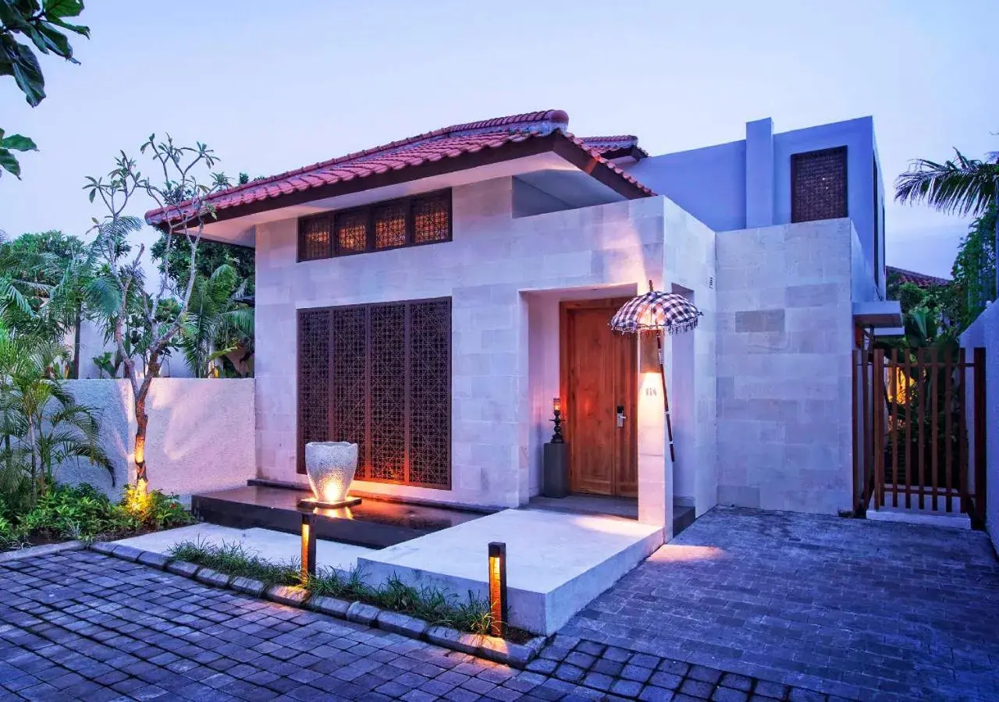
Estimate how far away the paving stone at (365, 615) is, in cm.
549.2
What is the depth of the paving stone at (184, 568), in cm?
682.0
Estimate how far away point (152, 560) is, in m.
7.156
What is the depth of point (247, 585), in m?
6.234
